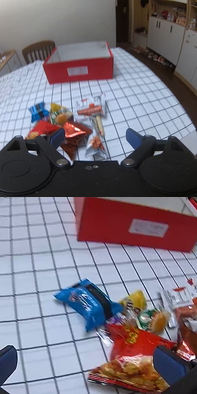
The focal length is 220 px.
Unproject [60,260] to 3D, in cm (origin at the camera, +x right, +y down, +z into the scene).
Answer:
(-6.9, -6.3, 38.9)

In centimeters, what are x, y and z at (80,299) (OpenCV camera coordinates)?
(-2.5, 0.6, 30.4)

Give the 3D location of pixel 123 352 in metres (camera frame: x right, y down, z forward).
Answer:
(0.030, 0.067, 0.251)

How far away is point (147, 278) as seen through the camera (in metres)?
0.406

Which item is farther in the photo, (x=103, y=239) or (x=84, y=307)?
(x=103, y=239)

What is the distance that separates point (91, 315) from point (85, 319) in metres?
0.033

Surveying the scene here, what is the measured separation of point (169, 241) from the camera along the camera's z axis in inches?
17.84

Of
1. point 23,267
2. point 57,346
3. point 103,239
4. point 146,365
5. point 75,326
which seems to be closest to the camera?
point 146,365

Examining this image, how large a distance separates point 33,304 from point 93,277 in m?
0.116

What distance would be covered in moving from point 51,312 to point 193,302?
0.234 m

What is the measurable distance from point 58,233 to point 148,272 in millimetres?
200

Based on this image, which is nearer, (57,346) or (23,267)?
(57,346)

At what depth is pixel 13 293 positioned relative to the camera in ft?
1.066

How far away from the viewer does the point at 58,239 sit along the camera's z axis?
1.393ft

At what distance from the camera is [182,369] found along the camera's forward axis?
0.099 metres

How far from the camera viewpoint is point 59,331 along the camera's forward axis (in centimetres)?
30.4

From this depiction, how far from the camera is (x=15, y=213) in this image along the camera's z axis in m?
0.455

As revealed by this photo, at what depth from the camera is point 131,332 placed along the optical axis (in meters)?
0.275

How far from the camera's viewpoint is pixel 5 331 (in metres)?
0.284

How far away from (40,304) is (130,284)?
0.163 meters

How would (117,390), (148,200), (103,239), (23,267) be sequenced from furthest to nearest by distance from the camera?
(148,200)
(103,239)
(23,267)
(117,390)

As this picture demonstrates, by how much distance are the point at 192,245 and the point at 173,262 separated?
0.238 feet

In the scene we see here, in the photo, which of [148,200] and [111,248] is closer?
[111,248]
